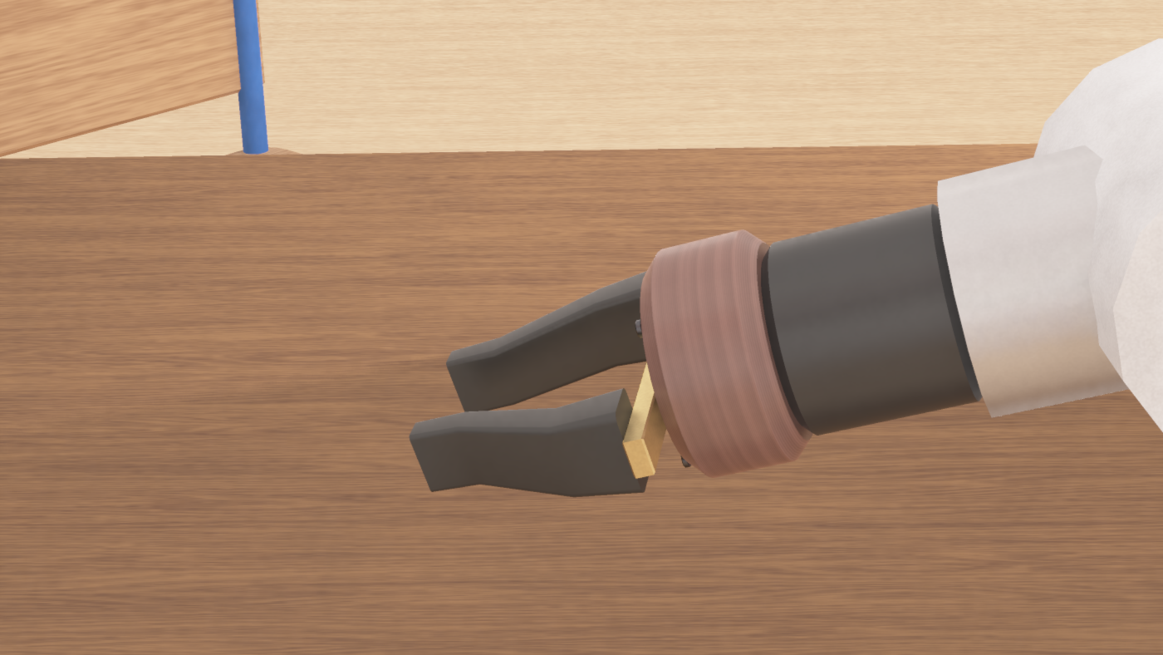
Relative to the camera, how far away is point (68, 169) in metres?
1.388

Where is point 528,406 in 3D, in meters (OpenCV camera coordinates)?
(-0.027, 0.041, 0.992)

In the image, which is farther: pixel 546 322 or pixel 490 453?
pixel 546 322

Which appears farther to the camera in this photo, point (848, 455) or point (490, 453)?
point (848, 455)

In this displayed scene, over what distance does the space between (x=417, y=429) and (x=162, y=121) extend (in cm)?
348.1

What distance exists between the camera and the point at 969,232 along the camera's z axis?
492 millimetres

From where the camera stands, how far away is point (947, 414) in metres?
0.974

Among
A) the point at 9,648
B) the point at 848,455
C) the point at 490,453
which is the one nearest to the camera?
the point at 490,453

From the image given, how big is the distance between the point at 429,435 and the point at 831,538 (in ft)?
1.186

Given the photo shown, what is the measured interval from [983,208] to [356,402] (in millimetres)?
557

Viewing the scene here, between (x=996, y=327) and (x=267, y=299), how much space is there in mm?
716

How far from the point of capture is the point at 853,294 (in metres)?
0.503

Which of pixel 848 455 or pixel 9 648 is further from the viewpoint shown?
pixel 848 455

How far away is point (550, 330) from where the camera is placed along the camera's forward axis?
57.6 cm

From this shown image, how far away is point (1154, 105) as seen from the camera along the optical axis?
49.0cm

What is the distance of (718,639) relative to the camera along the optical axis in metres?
0.779

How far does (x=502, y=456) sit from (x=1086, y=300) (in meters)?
0.162

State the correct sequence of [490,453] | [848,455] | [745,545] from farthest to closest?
1. [848,455]
2. [745,545]
3. [490,453]

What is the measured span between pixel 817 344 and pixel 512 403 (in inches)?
4.49

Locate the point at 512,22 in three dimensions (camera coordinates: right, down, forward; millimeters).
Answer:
(-167, -745, 4647)

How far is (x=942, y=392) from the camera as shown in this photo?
508 mm

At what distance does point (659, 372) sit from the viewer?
0.513 metres

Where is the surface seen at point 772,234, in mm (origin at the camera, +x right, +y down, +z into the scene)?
(123, -60, 1229)
